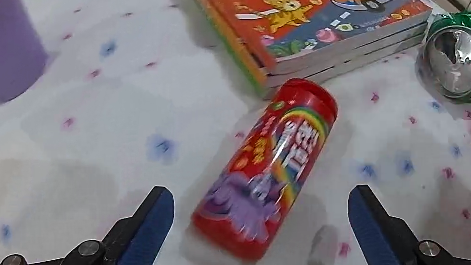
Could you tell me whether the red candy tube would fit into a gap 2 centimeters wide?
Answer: No.
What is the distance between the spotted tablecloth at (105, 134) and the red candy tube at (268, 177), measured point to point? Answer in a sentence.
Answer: The red candy tube lies at a distance from the spotted tablecloth of about 10.0 centimeters.
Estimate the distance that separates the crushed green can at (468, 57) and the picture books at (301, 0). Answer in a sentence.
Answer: The direct distance between the crushed green can and the picture books works out to 12.6 centimeters.
